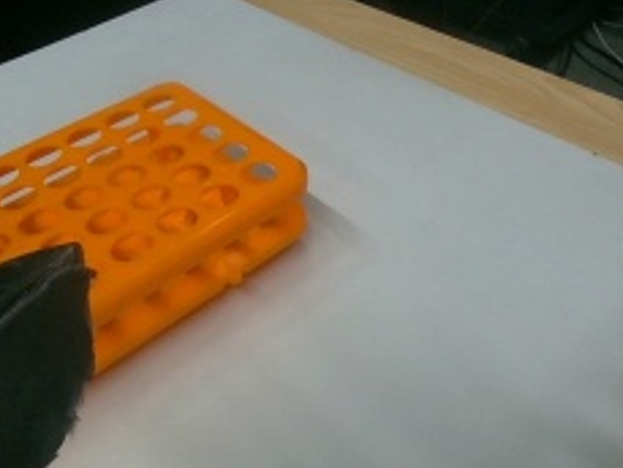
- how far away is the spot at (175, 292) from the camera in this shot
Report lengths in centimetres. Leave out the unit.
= 26.0
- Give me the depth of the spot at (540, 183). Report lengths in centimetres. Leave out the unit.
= 32.9
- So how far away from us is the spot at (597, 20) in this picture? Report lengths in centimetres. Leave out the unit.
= 171.3
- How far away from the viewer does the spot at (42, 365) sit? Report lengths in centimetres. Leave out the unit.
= 6.9
